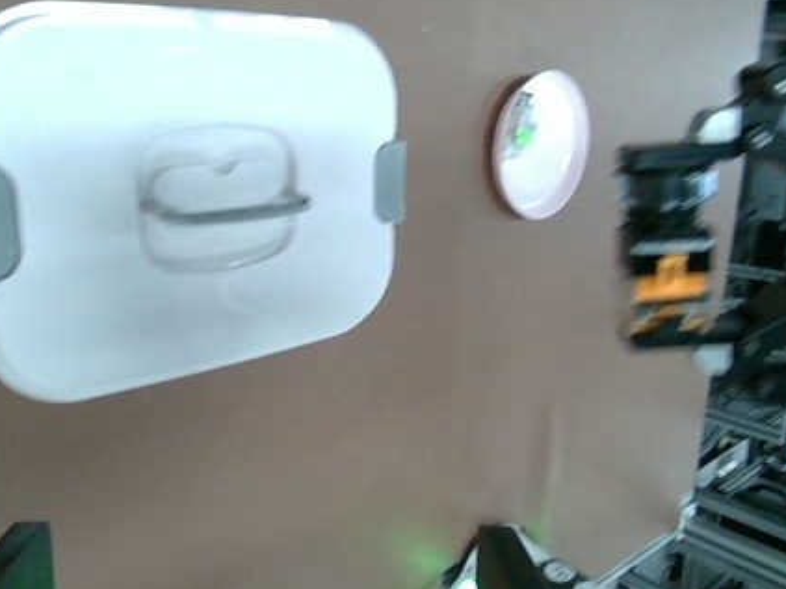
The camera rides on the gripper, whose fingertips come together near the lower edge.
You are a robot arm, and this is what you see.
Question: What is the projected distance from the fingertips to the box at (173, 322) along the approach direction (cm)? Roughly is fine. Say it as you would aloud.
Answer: Thirty-two centimetres.

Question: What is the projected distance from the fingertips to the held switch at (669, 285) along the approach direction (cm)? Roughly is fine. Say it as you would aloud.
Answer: Twenty centimetres.

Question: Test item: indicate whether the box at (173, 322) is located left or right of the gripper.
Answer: Left.

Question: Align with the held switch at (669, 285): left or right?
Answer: Right.

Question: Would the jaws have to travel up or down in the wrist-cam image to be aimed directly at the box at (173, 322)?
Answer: Up.

